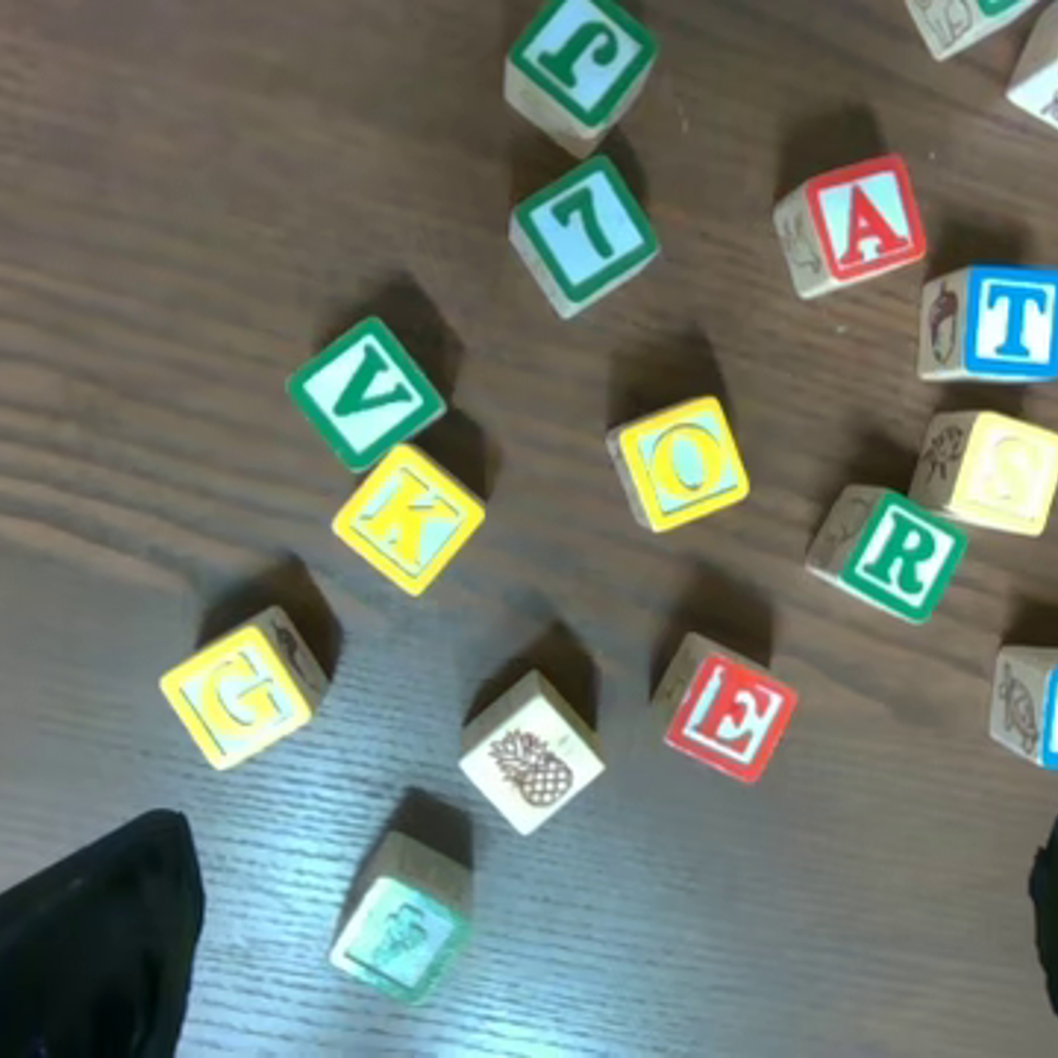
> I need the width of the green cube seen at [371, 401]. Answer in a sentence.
The true width of the green cube seen at [371, 401] is 3.0 centimeters.
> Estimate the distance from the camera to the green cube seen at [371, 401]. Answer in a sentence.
In camera coordinates, the green cube seen at [371, 401] has a depth of 24.9 centimeters.
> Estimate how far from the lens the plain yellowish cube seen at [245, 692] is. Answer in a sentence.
The estimated depth of the plain yellowish cube seen at [245, 692] from the camera is 25.1 centimeters.
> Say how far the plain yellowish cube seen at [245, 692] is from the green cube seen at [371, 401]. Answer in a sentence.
The green cube seen at [371, 401] lies at a distance from the plain yellowish cube seen at [245, 692] of about 8.3 centimeters.
